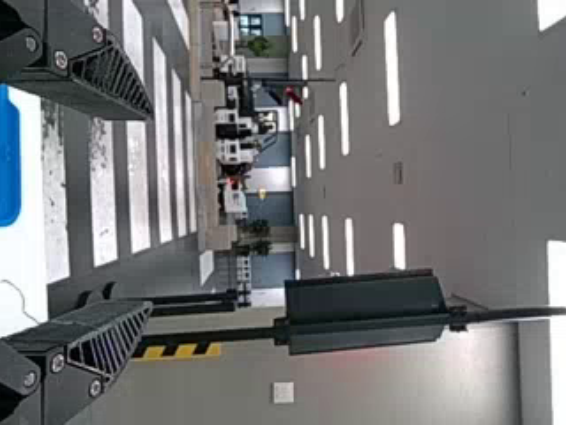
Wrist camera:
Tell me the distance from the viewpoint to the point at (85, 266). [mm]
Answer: 2221 mm
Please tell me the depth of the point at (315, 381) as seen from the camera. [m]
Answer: 2.264 m
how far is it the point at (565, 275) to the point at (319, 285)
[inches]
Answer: 53.2 in
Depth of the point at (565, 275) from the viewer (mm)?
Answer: 1990 mm
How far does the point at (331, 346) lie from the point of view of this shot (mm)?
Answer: 1662 mm
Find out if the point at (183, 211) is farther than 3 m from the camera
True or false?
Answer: True
